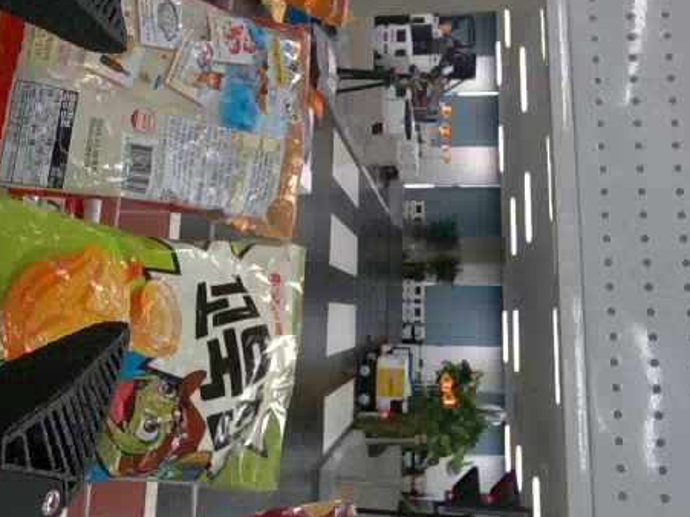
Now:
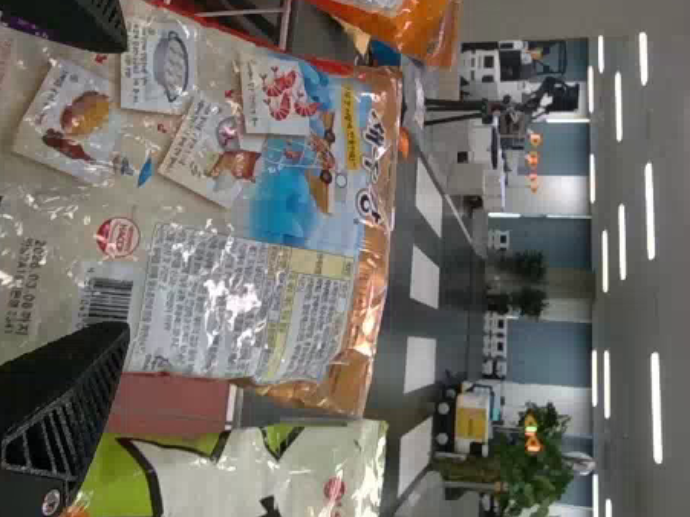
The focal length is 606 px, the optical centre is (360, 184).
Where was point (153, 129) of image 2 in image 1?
[160, 57]
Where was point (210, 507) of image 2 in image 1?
[205, 272]
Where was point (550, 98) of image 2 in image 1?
[450, 67]
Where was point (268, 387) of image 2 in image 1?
[232, 218]
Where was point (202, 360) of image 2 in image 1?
[194, 195]
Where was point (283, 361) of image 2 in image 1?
[241, 200]
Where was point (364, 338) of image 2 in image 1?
[290, 192]
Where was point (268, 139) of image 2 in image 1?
[228, 66]
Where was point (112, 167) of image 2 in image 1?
[139, 78]
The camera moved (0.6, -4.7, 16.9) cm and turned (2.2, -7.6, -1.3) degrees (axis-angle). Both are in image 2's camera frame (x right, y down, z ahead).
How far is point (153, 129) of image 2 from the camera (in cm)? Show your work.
Match in image 1: (160, 57)
Lens distortion: small
Corrected for the turn = (160, 57) rotated by (-2.2, 7.6, 1.3) degrees = (249, 82)
Shift in x = 249 − 153 = 96 px
Pixels from centre = 249 − 360 = -111 px
Depth = (focal length × move right − pixels from centre × move ahead) / shift = (606 × 0.6 − (-111) × 16.9) / 96 = (363.6 − (-1875.9)) / 96 = 2239.5 / 96 = 23.3 cm
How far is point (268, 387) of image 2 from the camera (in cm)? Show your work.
Match in image 1: (232, 218)
Lens distortion: small
Corrected for the turn = (232, 218) rotated by (-2.2, 7.6, 1.3) degrees = (313, 239)
Shift in y = 239 − 387 = -148 px
Pixels from centre = 239 − 184 = 55 px
Depth = (focal length × move down − pixels from centre × move ahead) / shift = (606 × (-4.7) − 55 × 16.9) / (-148) = (-2848.2 − 929.5) / (-148) = -3777.7 / (-148) = 25.5 cm
